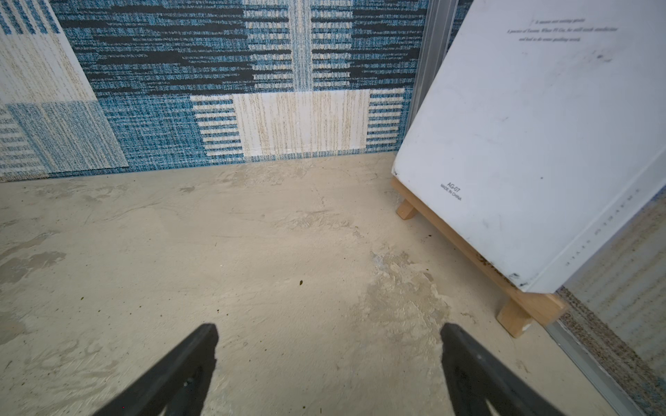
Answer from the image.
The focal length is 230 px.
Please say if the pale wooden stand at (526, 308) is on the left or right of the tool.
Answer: right
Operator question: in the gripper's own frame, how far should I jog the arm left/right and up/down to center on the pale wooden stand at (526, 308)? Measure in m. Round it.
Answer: Go 0.15 meters to the right and 0.06 meters down.
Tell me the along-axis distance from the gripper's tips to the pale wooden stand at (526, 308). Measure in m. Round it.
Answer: 0.06 meters ahead.
